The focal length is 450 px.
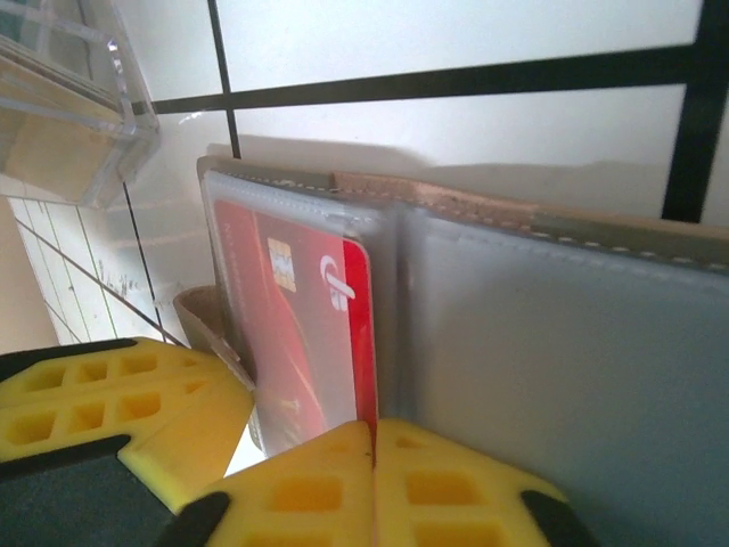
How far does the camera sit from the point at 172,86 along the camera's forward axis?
130mm

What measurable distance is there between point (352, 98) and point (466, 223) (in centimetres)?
3.5

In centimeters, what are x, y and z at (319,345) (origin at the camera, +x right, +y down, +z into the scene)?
(-0.9, 1.4, 9.3)

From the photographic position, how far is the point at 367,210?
0.240 feet

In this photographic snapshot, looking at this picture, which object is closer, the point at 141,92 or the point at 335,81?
the point at 335,81

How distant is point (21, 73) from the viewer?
0.123 metres

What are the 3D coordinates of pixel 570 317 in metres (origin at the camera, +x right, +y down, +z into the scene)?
(0.026, 0.005, 0.056)

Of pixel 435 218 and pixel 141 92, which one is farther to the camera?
pixel 141 92

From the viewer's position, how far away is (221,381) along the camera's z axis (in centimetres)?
12.5

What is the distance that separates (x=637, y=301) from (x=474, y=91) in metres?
0.036

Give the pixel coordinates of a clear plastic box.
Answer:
[63, 104]

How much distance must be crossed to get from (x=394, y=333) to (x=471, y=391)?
16 mm

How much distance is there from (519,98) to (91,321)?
0.372m

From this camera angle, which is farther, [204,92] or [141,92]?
[141,92]

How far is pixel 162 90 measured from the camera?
0.136m

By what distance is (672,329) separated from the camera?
0.049m

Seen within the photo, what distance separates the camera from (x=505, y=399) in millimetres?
67

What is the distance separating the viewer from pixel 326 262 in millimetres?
82
